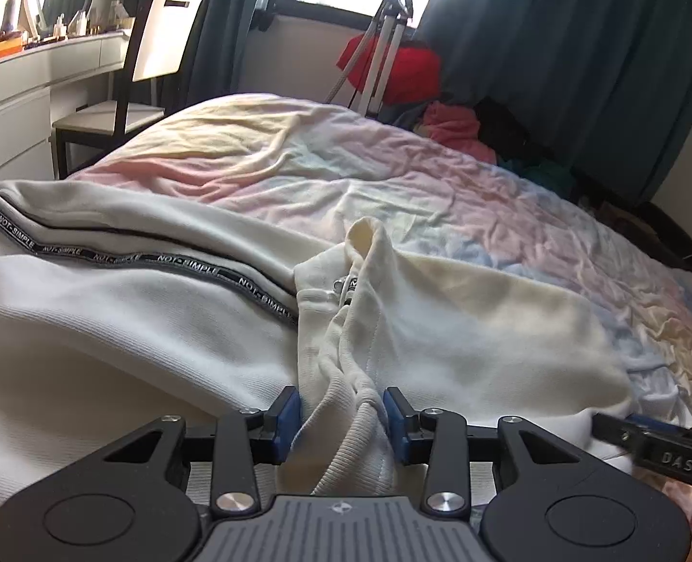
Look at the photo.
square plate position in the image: square plate not visible
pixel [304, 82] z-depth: 1.62 m
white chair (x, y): [160, 44]
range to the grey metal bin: grey metal bin not found
